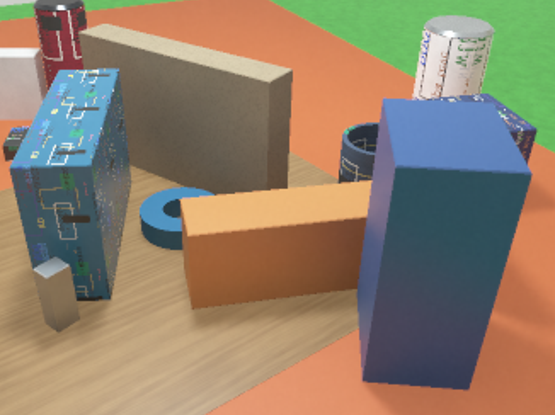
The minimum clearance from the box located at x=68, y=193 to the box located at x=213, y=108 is 2.5 centimeters.
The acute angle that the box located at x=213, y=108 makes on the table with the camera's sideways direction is 33°.
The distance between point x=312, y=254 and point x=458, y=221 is 14.3 centimeters.
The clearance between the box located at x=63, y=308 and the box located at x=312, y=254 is 8.1 centimeters.
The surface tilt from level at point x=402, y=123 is 0°.
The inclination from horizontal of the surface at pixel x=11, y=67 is 90°.
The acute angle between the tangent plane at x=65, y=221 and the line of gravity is 0°.
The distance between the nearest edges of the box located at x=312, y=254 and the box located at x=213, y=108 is 6.3 centimeters.
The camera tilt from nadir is 58°.
